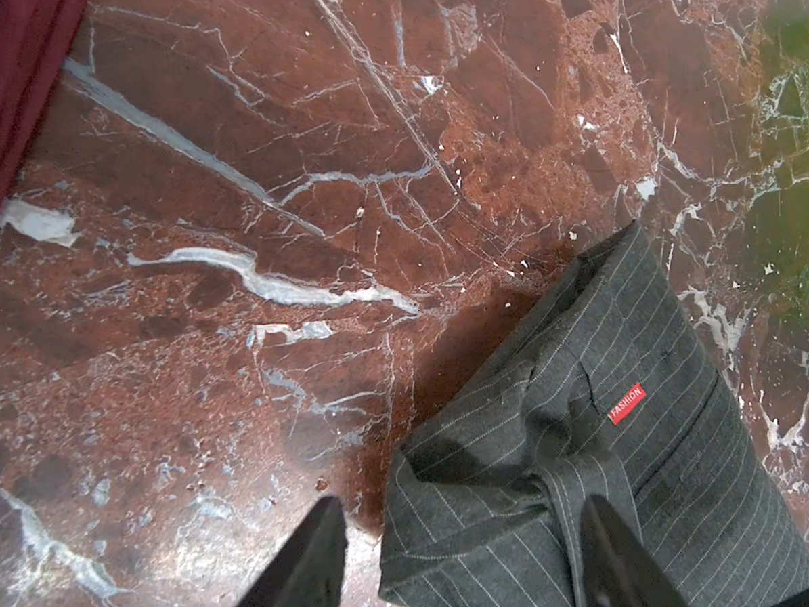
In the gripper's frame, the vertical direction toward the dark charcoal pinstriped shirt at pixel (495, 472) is down.
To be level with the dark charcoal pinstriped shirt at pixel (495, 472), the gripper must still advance 82 mm.
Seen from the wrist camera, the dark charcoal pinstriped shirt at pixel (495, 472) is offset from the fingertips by 16 mm right.
